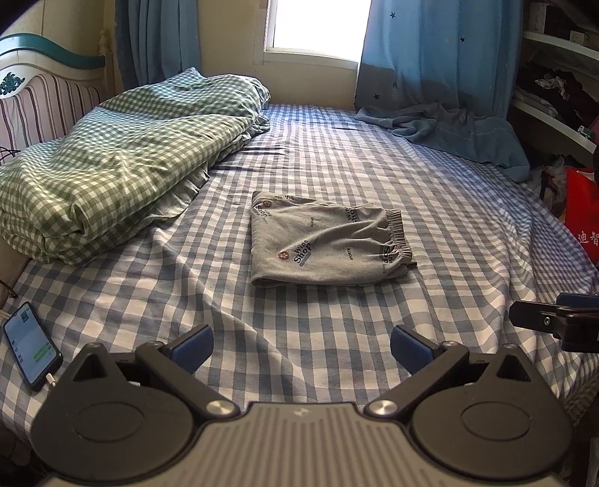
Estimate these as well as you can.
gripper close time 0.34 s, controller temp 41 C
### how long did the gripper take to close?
0.34 s

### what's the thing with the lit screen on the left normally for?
calls, messages and apps

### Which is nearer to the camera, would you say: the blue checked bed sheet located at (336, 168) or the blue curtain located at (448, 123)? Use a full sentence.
Between the blue checked bed sheet located at (336, 168) and the blue curtain located at (448, 123), the one more in the foreground is the blue checked bed sheet.

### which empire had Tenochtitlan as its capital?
the Aztec Empire

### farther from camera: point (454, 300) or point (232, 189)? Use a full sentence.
Seen from the camera, of point (454, 300) and point (232, 189) the further one is point (232, 189).

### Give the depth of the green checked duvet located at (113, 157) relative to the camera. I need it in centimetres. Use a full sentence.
Seen from the camera, the green checked duvet located at (113, 157) lies at a depth of 42.6 centimetres.

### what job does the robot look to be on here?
folding clothes on a bed

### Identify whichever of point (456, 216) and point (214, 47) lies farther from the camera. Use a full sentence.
Between point (456, 216) and point (214, 47), the more distant from the lens is point (214, 47).

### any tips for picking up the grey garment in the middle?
Grip all the layers together and lift slowly so it keeps its shape.

